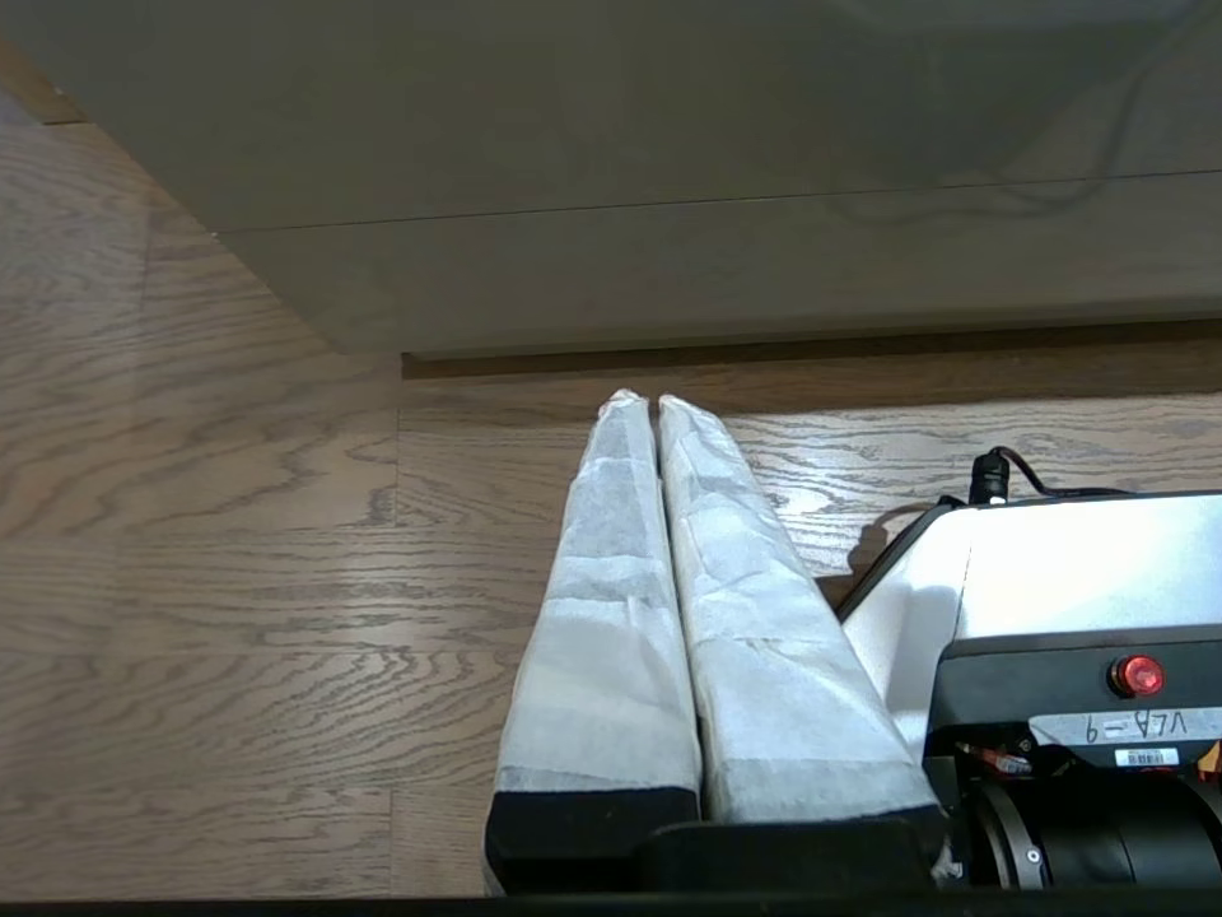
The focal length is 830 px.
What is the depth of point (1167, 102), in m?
0.458
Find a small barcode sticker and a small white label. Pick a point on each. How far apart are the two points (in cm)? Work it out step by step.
Small barcode sticker: at (1128, 755), depth ≈ 57.0 cm
Small white label: at (1195, 724), depth ≈ 56.9 cm
Difference across the image ≈ 5.1 cm
Depth difference = 57.0 − 56.9 = 0.1 cm
Total distance = √(difference across the image² + depth difference²) = √(5.1² + 0.1²) = 5.1 cm
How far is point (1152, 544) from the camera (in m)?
0.585
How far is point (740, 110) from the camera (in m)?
0.448
